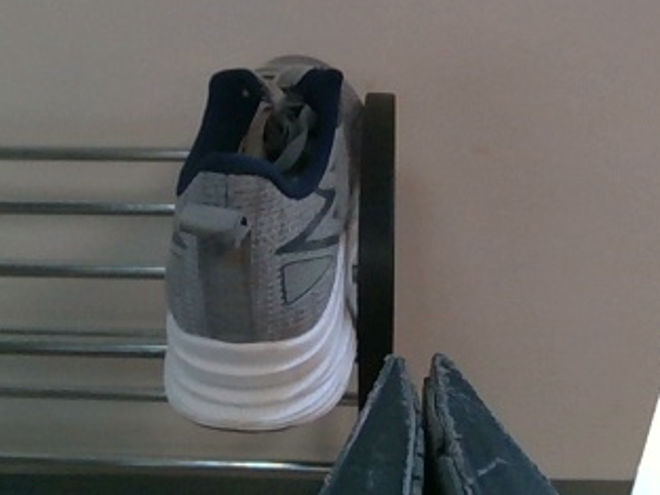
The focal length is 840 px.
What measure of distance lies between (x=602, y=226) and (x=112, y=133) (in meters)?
0.358

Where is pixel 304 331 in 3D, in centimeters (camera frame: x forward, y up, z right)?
(33.7, -3.3, -1.0)

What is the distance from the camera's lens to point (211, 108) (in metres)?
0.373

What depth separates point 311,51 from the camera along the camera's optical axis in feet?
1.759

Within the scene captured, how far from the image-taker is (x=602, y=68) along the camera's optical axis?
538mm

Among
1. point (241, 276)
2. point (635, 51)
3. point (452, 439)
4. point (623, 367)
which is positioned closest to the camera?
point (452, 439)

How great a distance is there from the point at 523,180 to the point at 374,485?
538mm

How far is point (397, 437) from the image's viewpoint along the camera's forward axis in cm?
8.3

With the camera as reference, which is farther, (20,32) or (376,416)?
(20,32)

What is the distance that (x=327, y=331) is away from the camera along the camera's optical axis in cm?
35.3

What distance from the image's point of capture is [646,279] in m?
0.648

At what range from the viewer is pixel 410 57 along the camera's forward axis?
537 millimetres

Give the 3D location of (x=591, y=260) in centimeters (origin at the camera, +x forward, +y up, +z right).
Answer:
(63.7, -0.9, 19.9)

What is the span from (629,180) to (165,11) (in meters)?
0.340

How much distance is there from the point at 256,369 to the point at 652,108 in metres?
0.362

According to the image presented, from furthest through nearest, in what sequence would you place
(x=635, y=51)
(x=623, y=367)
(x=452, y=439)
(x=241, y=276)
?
1. (x=623, y=367)
2. (x=635, y=51)
3. (x=241, y=276)
4. (x=452, y=439)

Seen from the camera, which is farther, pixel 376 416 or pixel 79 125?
pixel 79 125

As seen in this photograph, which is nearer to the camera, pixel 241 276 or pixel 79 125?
pixel 241 276

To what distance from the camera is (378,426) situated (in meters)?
0.085

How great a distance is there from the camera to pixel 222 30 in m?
0.531

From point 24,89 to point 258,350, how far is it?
327 mm

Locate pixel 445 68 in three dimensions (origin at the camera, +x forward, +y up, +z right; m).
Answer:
(0.541, 0.117, 0.076)

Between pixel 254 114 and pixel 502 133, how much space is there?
240 millimetres
